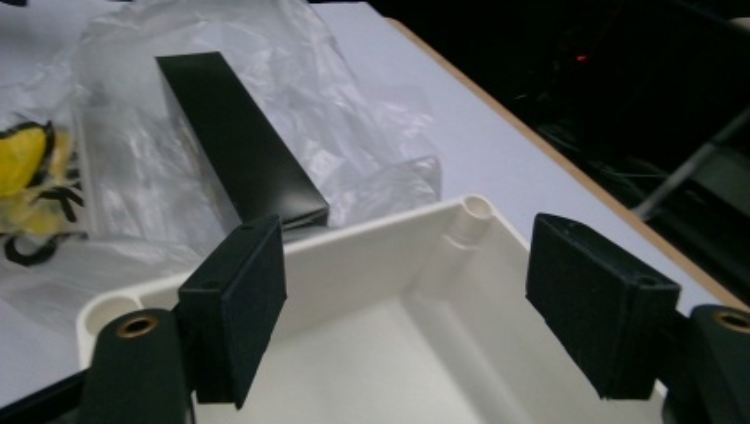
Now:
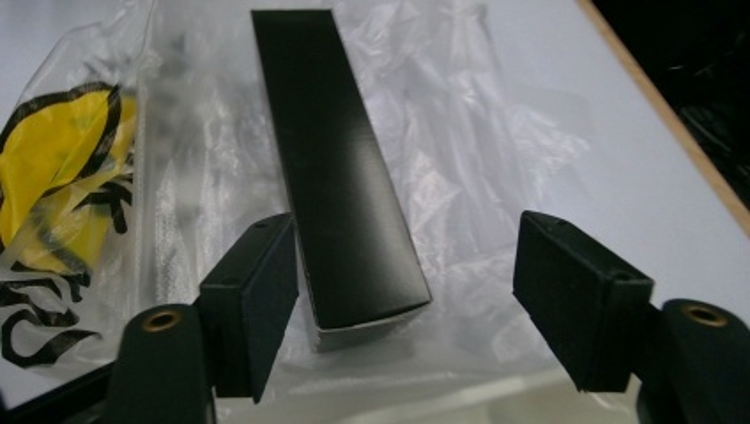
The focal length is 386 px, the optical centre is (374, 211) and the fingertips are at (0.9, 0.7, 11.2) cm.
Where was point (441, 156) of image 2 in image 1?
[326, 141]
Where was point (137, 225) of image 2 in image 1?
[90, 213]
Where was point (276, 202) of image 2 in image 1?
[201, 194]
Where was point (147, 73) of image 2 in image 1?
[79, 101]
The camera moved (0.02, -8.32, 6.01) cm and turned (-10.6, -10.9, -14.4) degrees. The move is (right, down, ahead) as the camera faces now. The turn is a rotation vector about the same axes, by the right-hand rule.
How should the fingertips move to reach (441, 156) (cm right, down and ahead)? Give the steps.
Same point in image 1: (326, 141)
Lens distortion: small
With the camera's turn undone = (326, 141) rotated by (10.6, 10.9, 14.4) degrees = (428, 63)
Shift in y = 63 - 156 = -93 px
Pixels from centre = 63 - 211 = -148 px
Depth = (focal length * move down - pixels from centre * move ahead) / shift = (386 * (-8.32) - (-148) * 6.01) / (-93) = (-3211.52 - (-889.48)) / (-93) = -2322.04 / (-93) = 25.0 cm
Right of the camera = (x - centre x) * depth / focal length = (441 - 374) * 25.0 / 386 = 4.3 cm
Down from the camera = (y - centre y) * depth / focal length = (156 - 211) * 25.0 / 386 = -3.6 cm
From the fingertips = (right, down, depth) - fingertips = (4.3, -3.6, 25.0) - (0.9, 0.7, 11.2) = (3.4, -4.3, 13.8) cm
Between the fingers? no
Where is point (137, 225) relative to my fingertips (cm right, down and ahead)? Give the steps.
Same point in image 1: (90, 213)
Lens distortion: small
With the camera's turn undone = (90, 213) rotated by (10.6, 10.9, 14.4) degrees = (199, 88)
Shift in y = 88 - 225 = -137 px
Pixels from centre = 88 - 211 = -123 px
Depth = (focal length * move down - pixels from centre * move ahead) / shift = (386 * (-8.32) - (-123) * 6.01) / (-137) = (-3211.52 - (-739.23)) / (-137) = -2472.29 / (-137) = 18.0 cm
Right of the camera: about -11.2 cm
Down from the camera: about 0.6 cm
From the fingertips = (right, down, depth) - fingertips = (-11.2, 0.6, 18.0) - (0.9, 0.7, 11.2) = (-12.1, -0.1, 6.8) cm
Between the fingers? no
